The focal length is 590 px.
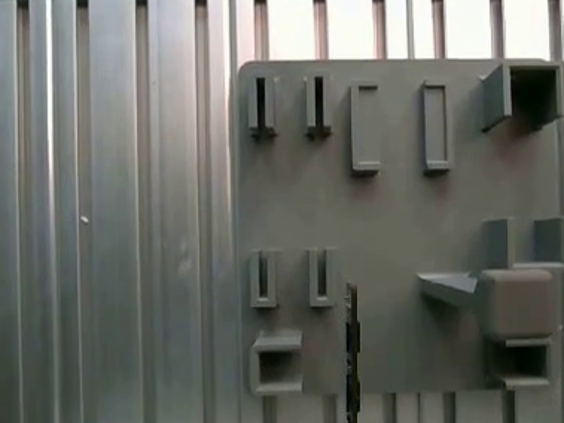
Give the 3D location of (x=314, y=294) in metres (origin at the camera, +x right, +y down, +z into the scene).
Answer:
(0.020, 0.050, 0.357)

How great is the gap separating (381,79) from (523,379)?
0.207 meters

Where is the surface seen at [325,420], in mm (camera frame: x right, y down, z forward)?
(28, 137, 379)

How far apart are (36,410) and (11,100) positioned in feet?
0.672

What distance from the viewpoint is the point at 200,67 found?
401 mm

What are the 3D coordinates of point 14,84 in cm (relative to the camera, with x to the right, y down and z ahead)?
(-17.6, -8.4, 40.2)

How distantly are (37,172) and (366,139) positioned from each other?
0.709ft

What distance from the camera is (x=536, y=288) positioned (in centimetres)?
24.0

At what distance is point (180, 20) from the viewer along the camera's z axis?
1.322ft

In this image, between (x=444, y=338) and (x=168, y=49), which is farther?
(x=168, y=49)

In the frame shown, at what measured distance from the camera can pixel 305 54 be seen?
1.302 ft

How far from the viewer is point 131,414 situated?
38.5cm

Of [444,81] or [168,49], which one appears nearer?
[444,81]

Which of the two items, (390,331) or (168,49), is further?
(168,49)

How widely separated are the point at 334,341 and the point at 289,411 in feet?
0.181

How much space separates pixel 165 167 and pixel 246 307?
10.6 cm

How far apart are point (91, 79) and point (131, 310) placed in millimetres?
155

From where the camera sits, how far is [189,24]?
0.402 meters

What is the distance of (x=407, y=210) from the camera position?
381 mm

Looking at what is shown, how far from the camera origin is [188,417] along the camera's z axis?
0.383 meters

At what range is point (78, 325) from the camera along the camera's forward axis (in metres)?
0.391
